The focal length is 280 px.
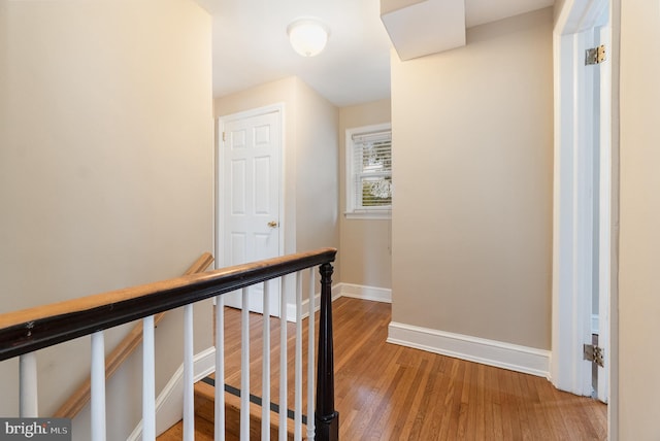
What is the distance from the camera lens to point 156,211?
1.56m

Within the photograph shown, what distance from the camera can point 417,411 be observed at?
4.91 feet

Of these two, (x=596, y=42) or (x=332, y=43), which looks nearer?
(x=596, y=42)

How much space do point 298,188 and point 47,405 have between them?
2.17m

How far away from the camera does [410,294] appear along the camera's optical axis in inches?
86.7

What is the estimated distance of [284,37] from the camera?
2.14 meters

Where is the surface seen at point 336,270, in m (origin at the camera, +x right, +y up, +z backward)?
(0.09, -0.64, -3.52)

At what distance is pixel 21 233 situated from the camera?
3.50 feet

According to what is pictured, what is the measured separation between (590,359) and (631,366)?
1077mm

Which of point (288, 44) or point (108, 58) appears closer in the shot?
point (108, 58)

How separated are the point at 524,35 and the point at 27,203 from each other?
111 inches

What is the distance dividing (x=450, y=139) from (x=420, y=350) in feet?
5.30

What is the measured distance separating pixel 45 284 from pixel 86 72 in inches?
37.4

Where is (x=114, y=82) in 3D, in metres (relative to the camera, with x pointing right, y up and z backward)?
(-1.07, 0.68, -1.37)

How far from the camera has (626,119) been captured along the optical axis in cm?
83

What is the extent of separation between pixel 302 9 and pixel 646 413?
2.44 m

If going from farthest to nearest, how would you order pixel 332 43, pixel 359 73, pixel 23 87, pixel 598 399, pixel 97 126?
pixel 359 73, pixel 332 43, pixel 598 399, pixel 97 126, pixel 23 87

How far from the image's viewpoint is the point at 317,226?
123 inches

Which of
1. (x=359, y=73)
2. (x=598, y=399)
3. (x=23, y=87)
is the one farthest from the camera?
(x=359, y=73)

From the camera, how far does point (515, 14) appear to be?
1.82m

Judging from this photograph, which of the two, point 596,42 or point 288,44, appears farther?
point 288,44

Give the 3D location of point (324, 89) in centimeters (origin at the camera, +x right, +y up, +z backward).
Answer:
(-6, 145, -305)

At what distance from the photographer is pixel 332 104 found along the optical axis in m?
3.46
